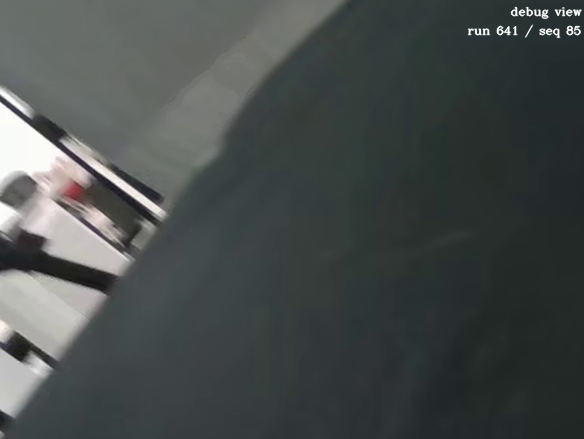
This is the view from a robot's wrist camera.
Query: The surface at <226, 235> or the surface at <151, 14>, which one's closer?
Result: The surface at <226, 235>.
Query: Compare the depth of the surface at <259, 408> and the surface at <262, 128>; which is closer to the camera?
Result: The surface at <259, 408>.
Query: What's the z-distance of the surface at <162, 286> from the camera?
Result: 573 mm.
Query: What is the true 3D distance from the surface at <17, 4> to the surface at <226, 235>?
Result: 1965 mm.
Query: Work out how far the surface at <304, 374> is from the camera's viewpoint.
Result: 284 mm.
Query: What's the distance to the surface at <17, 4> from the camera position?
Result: 2288 mm.
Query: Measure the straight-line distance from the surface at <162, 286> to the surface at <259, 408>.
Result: 289 mm.
